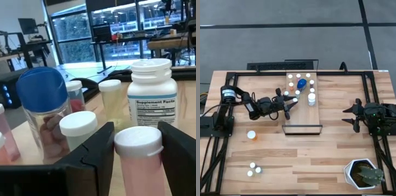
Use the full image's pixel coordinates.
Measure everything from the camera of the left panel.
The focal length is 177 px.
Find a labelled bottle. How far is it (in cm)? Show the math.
Location: (151, 93)
Endpoints: (127, 93), (176, 93)
Apparent span = 176 - 127 = 49 px
Actual span ~ 4.8 cm
Depth = focal length * actual span / apparent span = 177 * 4.8 / 49 = 17.3 cm
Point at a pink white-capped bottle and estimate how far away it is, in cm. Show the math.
Location: (138, 158)
Endpoints: (121, 162), (160, 160)
Apparent span = sqrt((160 - 121)**2 + (162 - 160)**2) = 39 px
Actual span ~ 2.1 cm
Depth = focal length * actual span / apparent span = 177 * 2.1 / 39 = 9.5 cm
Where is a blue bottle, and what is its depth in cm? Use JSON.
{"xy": [43, 95], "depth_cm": 14.2}
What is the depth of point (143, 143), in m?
0.088
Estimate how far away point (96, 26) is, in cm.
359.9
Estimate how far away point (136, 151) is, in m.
0.088
